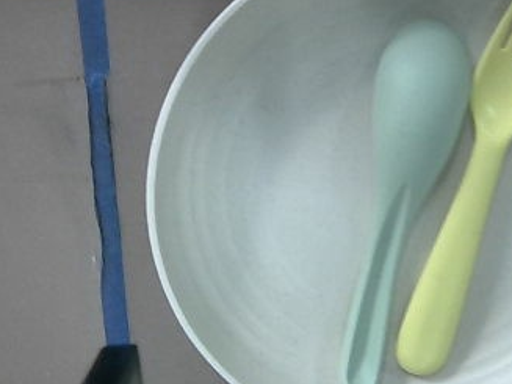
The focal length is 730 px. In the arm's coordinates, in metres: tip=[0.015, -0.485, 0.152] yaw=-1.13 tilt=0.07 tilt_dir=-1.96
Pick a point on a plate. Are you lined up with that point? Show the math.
Plate: at (256, 204)
Where the gripper would land: (316, 190)
Error right in the image ≈ -0.024 m
Error up in the image ≈ -0.005 m
Image right, in the arm's axes = (cos(yaw), sin(yaw)) = (cos(-1.13), sin(-1.13)) = (0.427, -0.904)
Image up, in the arm's axes = (-sin(yaw), cos(yaw)) = (0.904, 0.427)
Move = error right × image right + error up × image up = -0.024 × (0.427, -0.904) + (-0.005) × (0.904, 0.427) = (-0.015, 0.020) m
Target = tip + move = (0.015, -0.485) + (-0.015, 0.020) = (0.000, -0.465) m
Distance to move = √((-0.015)² + 0.020²) = 0.025 m
Lined up (within 0.02 m)? 0.025 ≥ 0.02, so no
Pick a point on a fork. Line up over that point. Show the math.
Fork: at (473, 204)
Where the gripper would land: (316, 190)
Error right in the image ≈ 0.061 m
Error up in the image ≈ -0.004 m
Image right, in the arm's axes = (cos(yaw), sin(yaw)) = (cos(-1.13), sin(-1.13)) = (0.427, -0.904)
Image up, in the arm's axes = (-sin(yaw), cos(yaw)) = (0.904, 0.427)
Move = error right × image right + error up × image up = 0.061 × (0.427, -0.904) + (-0.004) × (0.904, 0.427) = (0.022, -0.057) m
Target = tip + move = (0.015, -0.485) + (0.022, -0.057) = (0.037, -0.542) m
Distance to move = √(0.022² + (-0.057)²) = 0.061 m
Already lined up (within 0.02 m)? 0.061 ≥ 0.02, so no
